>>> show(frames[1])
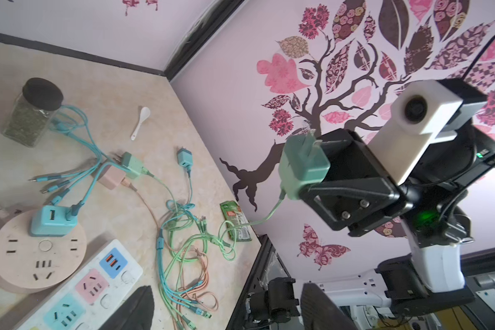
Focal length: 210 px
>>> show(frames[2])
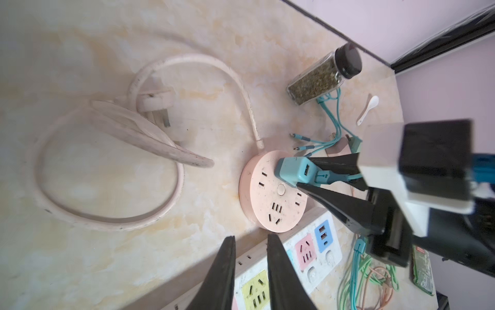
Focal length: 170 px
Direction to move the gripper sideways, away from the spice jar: left.
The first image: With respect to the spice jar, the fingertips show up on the right side of the frame.
